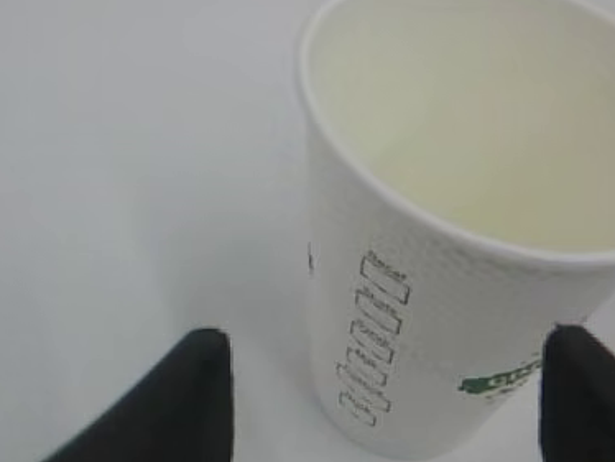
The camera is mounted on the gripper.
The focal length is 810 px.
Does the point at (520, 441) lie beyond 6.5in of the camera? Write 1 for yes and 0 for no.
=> 1
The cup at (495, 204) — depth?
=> about 9.0in
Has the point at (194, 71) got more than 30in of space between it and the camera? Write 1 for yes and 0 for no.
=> 0
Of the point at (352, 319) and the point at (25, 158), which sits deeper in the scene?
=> the point at (25, 158)
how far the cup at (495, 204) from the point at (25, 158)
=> about 6.6in
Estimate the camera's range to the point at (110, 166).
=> about 11.8in
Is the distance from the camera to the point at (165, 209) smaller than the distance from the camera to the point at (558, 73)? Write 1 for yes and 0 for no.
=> 0
